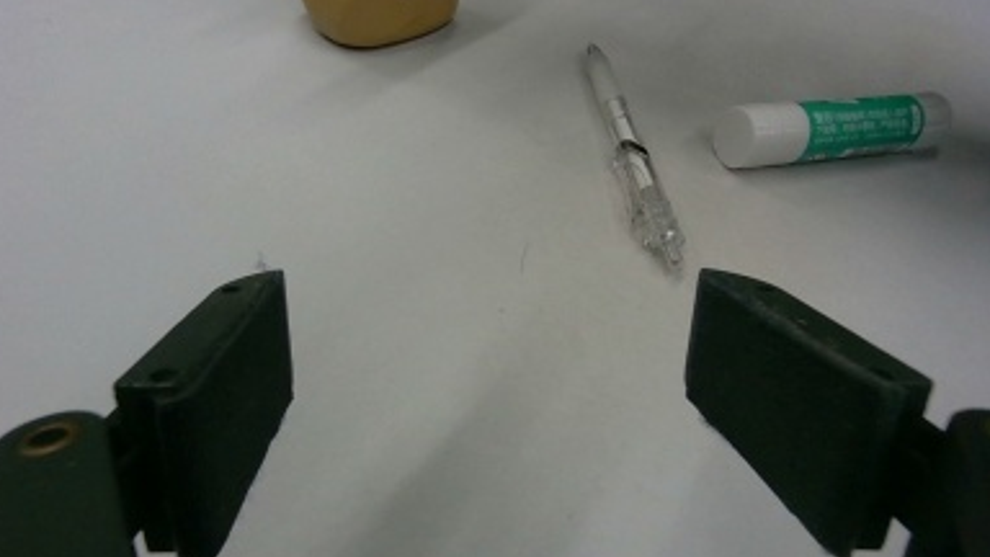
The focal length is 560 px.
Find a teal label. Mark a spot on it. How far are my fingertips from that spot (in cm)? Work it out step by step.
Where the fingertips would meet: pixel (493, 300), depth: about 11.4 cm
Teal label: pixel (864, 127), depth: about 23.1 cm
Ahead = object depth - fingertip depth = 23.1 - 11.4 = 11.7 cm
Right of the fingertips: about 16.5 cm
Down from the fingertips: about -6.4 cm
Distance = sqrt(ahead^2 + right^2 + down^2) = sqrt(11.7^2 + 16.5^2 + (-6.4)^2) = 21.2 cm
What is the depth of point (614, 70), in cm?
29.0
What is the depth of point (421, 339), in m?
0.18
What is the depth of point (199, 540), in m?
0.07
